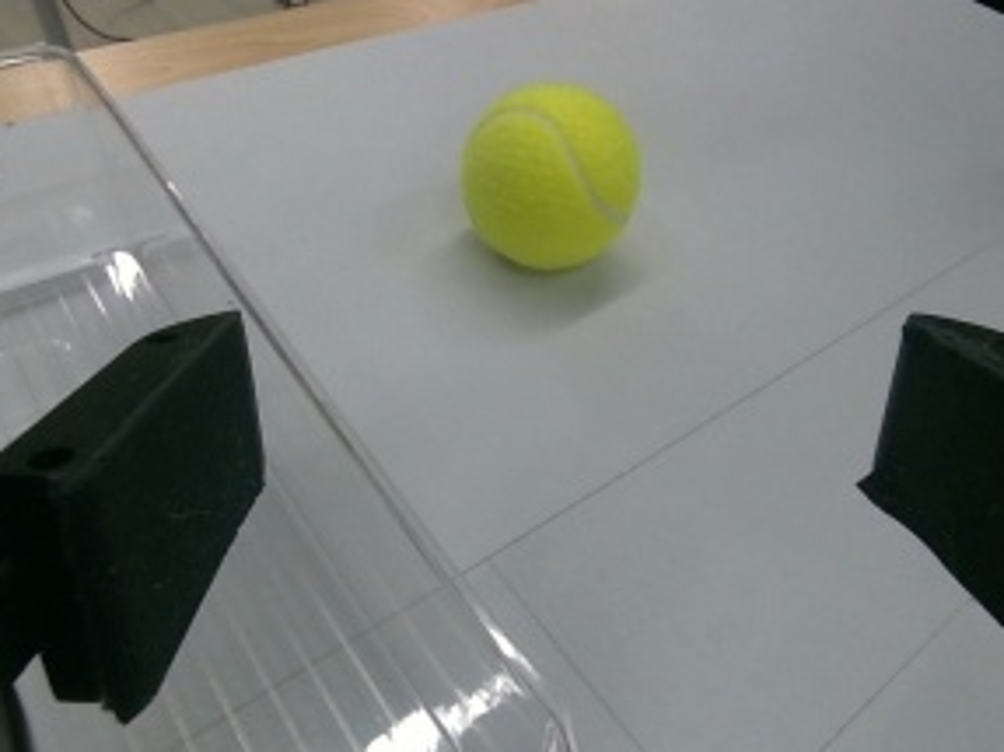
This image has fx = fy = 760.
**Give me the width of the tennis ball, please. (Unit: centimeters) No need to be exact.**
Around 6 cm, I'd say.

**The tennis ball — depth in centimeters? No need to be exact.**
26 cm, roughly.

